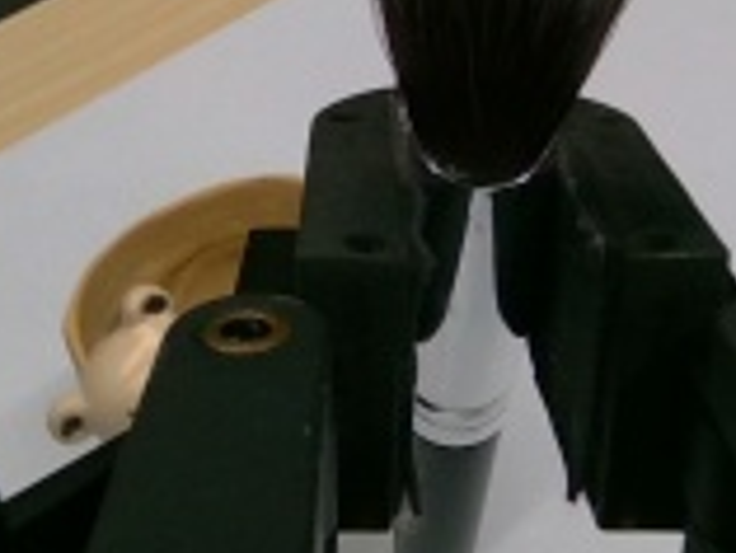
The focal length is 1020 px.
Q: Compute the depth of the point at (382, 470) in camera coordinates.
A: 8.5 centimeters
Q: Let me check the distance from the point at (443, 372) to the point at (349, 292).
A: 3.7 centimeters
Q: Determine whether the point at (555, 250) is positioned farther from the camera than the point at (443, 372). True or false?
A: false
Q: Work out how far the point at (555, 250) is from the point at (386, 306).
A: 2.2 centimeters
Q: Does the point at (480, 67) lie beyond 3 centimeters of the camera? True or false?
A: true
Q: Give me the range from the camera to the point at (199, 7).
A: 45.8 centimeters
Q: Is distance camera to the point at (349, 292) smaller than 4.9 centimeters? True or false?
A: false
